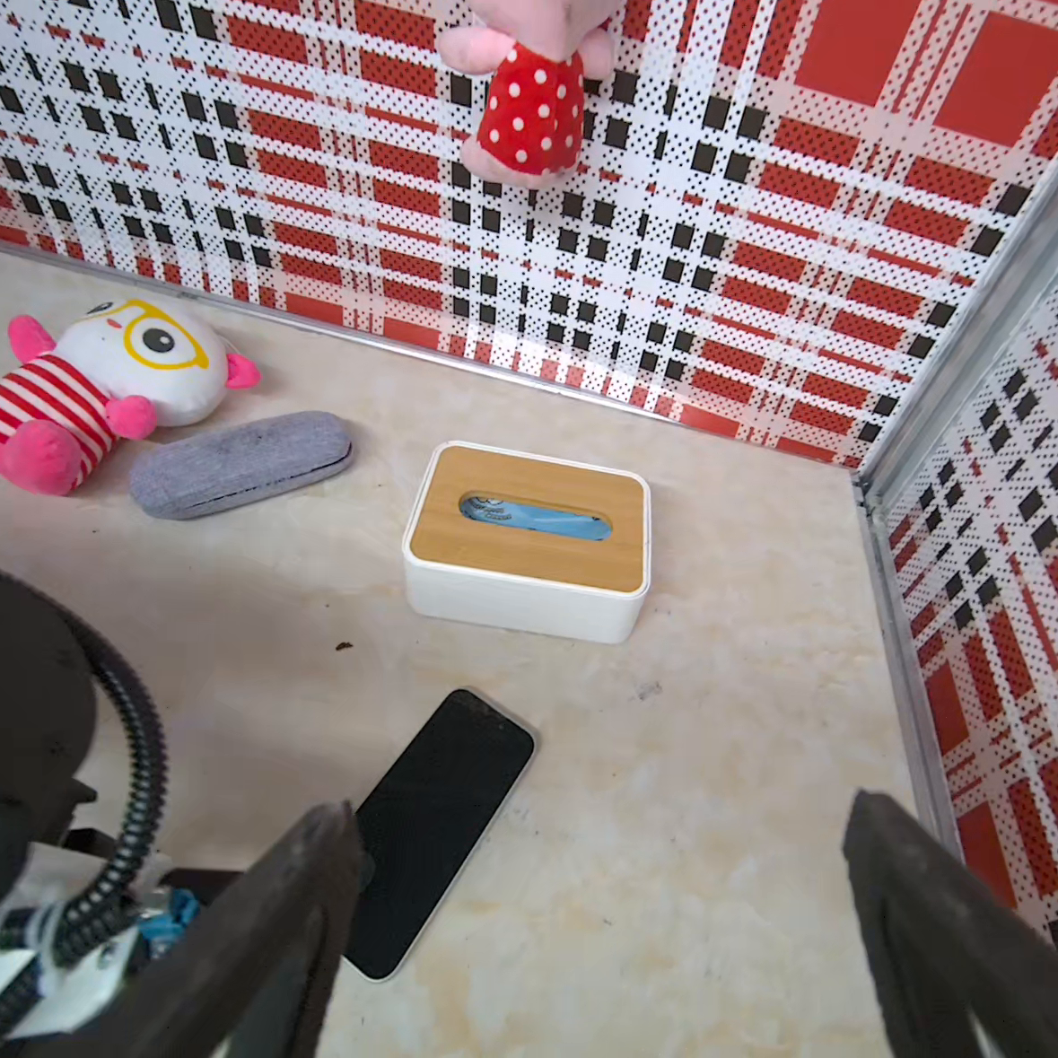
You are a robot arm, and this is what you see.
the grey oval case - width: 60 millimeters.
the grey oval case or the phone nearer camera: The phone.
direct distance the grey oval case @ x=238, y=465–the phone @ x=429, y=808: 290 millimeters.
